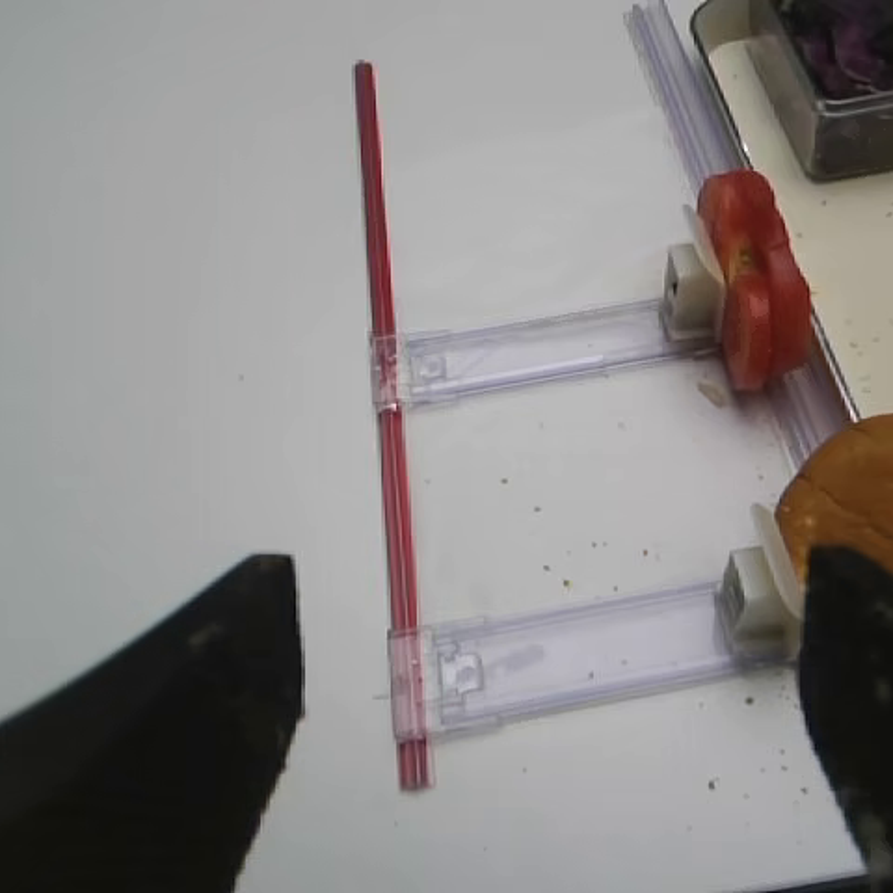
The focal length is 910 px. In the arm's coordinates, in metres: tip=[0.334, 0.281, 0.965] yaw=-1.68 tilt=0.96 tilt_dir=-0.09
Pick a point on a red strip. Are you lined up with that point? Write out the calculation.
Red strip: at (397, 492)
Where the gripper would land if lowered vertically: (570, 847)
Gap right in the image ≈ -0.067 m
Gap up in the image ≈ 0.133 m
Image right, in the arm's axes = (cos(yaw), sin(yaw)) = (cos(-1.68), sin(-1.68)) = (-0.109, -0.994)
Image up, in the arm's axes = (-sin(yaw), cos(yaw)) = (0.994, -0.109)
Move = gap right × image right + gap up × image up = -0.067 × (-0.109, -0.994) + 0.133 × (0.994, -0.109) = (0.140, 0.052) m
Target = tip + move = (0.334, 0.281) + (0.140, 0.052) = (0.474, 0.333) m
Distance to move = √(0.140² + 0.052²) = 0.149 m
Lined up (within 0.02 m)? 0.149 ≥ 0.02, so no
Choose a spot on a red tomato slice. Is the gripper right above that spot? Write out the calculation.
Red tomato slice: at (748, 302)
Where the gripper would land if lowered vertically: (570, 847)
Gap right in the image ≈ 0.074 m
Gap up in the image ≈ 0.178 m
Image right, in the arm's axes = (cos(yaw), sin(yaw)) = (cos(-1.68), sin(-1.68)) = (-0.109, -0.994)
Image up, in the arm's axes = (-sin(yaw), cos(yaw)) = (0.994, -0.109)
Move = gap right × image right + gap up × image up = 0.074 × (-0.109, -0.994) + 0.178 × (0.994, -0.109) = (0.169, -0.093) m
Target = tip + move = (0.334, 0.281) + (0.169, -0.093) = (0.503, 0.188) m
Distance to move = √(0.169² + (-0.093)²) = 0.193 m
Lined up (within 0.02 m)? 0.193 ≥ 0.02, so no
